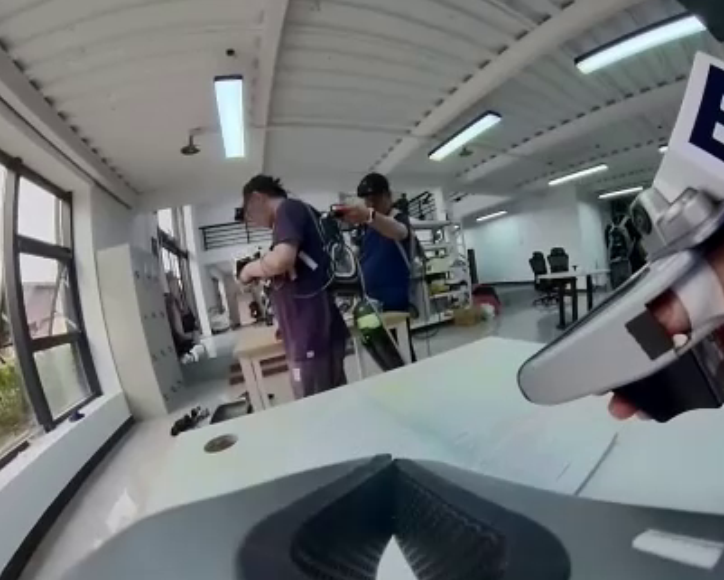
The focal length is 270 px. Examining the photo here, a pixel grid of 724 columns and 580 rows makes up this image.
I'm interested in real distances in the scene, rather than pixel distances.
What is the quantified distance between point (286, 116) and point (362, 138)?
43.18 inches

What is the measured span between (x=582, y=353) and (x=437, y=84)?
322.1 cm

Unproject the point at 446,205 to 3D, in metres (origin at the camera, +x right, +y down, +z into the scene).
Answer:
(1.516, -1.573, 4.743)

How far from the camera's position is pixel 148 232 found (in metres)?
4.044

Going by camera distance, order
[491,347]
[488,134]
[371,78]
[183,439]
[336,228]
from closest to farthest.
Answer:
1. [183,439]
2. [491,347]
3. [336,228]
4. [371,78]
5. [488,134]

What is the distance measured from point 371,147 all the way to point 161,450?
4.236 metres

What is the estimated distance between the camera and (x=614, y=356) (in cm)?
9.0

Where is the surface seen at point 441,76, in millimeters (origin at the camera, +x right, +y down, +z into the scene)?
(728, -2127, 2288)

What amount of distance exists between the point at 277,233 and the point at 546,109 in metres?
3.725

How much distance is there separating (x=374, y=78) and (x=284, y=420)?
2.916 meters

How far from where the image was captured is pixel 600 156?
3.697 m

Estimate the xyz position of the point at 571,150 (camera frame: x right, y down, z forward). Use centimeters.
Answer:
(346.7, -248.9, 365.6)

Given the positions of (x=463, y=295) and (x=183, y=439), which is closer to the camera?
(x=183, y=439)

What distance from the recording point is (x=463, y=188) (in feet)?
15.486

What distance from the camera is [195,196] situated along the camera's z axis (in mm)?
3721

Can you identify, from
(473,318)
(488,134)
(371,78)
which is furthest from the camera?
(473,318)

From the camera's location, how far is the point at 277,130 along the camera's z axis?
293.7 cm

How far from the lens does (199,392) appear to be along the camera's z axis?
116.27 inches

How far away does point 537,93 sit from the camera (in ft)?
7.901

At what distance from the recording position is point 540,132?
3303 mm

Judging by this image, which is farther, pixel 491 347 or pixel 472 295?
pixel 472 295

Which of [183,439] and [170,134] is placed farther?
[170,134]

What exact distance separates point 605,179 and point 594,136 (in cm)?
202.1
